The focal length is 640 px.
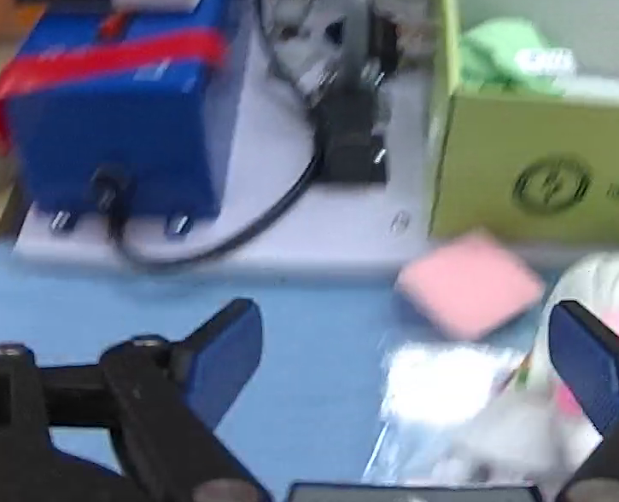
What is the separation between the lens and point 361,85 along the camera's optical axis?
1.058ft

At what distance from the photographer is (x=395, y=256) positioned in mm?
292

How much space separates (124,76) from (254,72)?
0.461ft

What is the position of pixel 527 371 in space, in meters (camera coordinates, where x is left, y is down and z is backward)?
(-0.080, 0.047, -0.227)

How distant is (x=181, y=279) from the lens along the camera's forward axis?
0.988 ft

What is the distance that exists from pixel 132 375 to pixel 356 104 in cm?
24.4

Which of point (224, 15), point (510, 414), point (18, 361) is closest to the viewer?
point (18, 361)

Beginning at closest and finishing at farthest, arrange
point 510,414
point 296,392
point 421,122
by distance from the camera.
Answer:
point 510,414
point 296,392
point 421,122

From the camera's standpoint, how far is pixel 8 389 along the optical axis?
8.9 centimetres

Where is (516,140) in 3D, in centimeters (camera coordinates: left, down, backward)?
(-8.3, -4.4, -24.4)

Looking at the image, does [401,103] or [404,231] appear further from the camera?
[401,103]

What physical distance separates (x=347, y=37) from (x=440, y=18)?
0.155 ft

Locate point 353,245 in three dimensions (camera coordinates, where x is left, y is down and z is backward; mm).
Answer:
(-21, -3, -298)

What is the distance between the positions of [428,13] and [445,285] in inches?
6.98

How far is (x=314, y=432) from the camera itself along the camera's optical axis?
0.255 metres

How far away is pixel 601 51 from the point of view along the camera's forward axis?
36.5 cm

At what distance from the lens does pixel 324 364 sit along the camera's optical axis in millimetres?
274

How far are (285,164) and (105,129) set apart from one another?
10.1 cm

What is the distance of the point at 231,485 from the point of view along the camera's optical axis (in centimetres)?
6.8

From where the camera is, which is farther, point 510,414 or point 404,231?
point 404,231

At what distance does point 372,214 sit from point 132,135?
0.120 m

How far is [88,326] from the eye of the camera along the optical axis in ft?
0.936

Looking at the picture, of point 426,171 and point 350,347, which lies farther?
point 426,171
